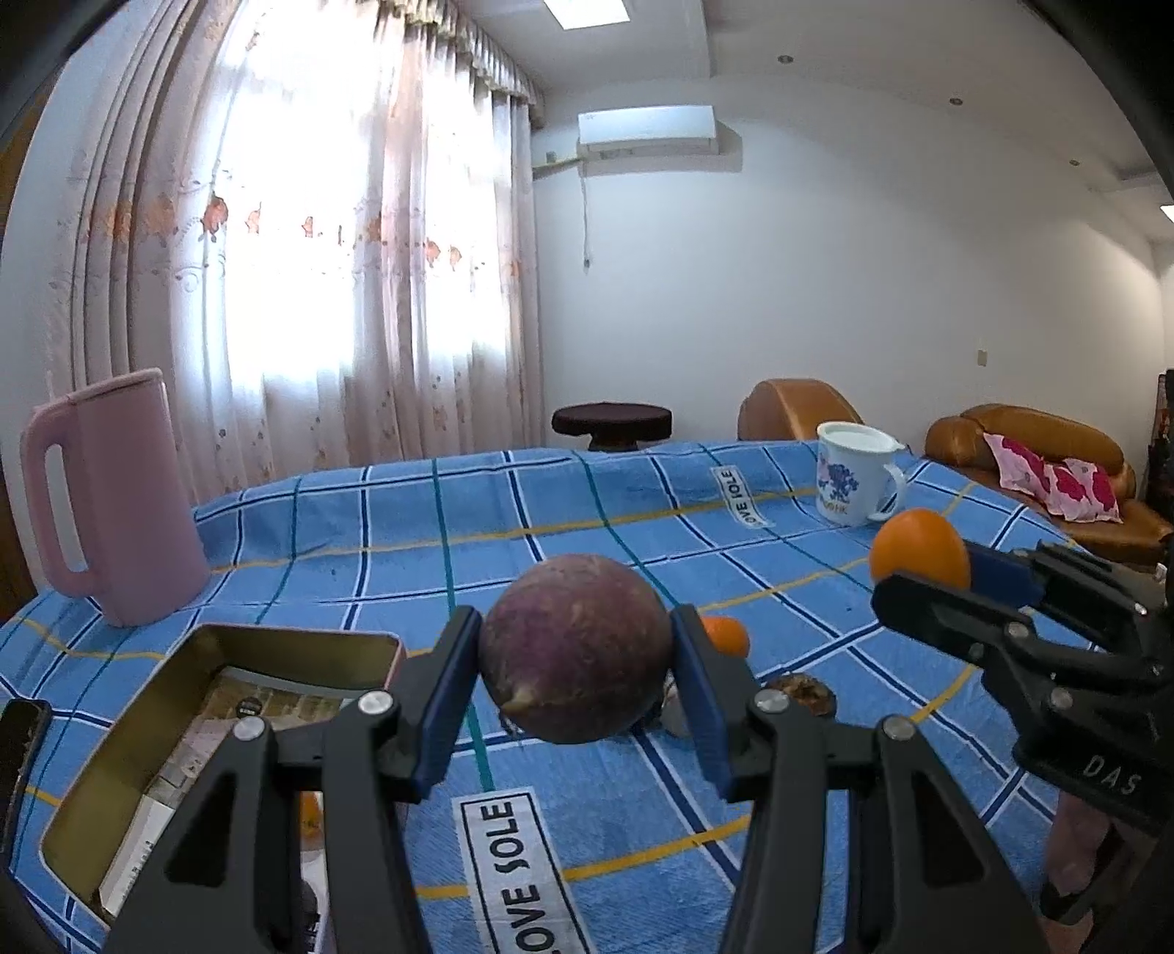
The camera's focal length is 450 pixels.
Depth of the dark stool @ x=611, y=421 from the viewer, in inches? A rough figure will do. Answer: ~82 in.
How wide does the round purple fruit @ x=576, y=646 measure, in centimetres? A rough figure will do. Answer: ~5 cm.
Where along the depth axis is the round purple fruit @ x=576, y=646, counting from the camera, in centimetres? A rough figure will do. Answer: ~9 cm.
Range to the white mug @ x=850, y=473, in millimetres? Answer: ~407 mm.
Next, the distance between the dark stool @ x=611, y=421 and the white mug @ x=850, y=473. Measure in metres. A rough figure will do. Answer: ~1.71 m.
